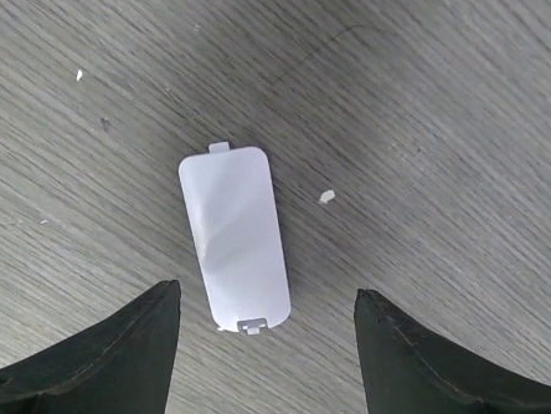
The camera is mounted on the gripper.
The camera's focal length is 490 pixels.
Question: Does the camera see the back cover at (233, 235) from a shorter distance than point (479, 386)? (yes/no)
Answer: No.

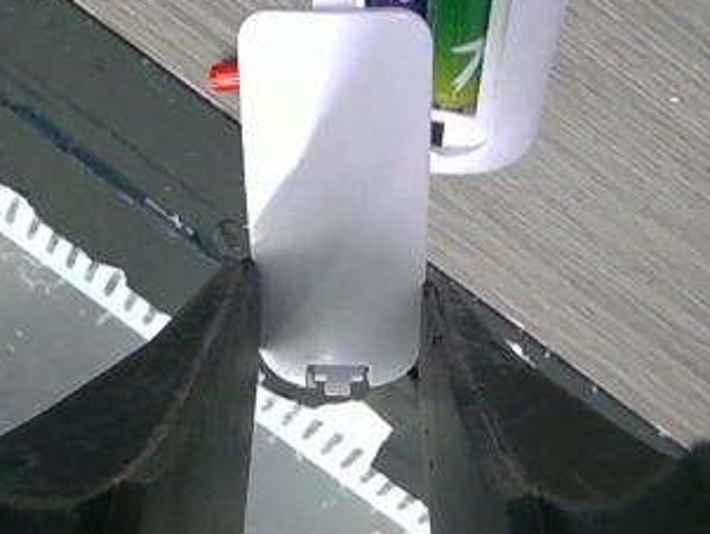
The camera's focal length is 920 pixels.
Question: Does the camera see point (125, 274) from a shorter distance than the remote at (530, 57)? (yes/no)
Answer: No.

